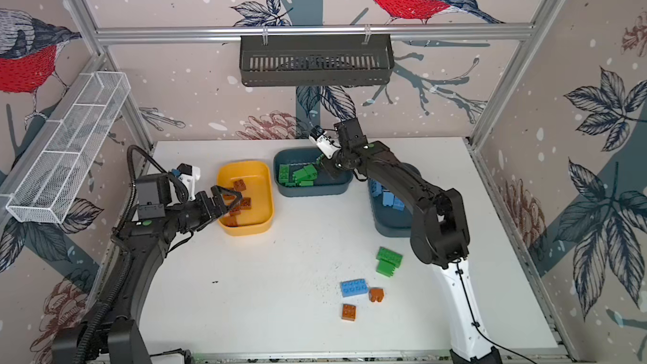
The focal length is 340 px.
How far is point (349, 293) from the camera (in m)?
0.88
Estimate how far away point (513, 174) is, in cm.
107.3
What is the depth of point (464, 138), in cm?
128.1
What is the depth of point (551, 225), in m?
0.91
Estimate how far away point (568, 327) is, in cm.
85.6
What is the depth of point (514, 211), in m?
1.08
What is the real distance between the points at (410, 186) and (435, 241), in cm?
11.4
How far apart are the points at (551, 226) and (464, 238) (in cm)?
43.9
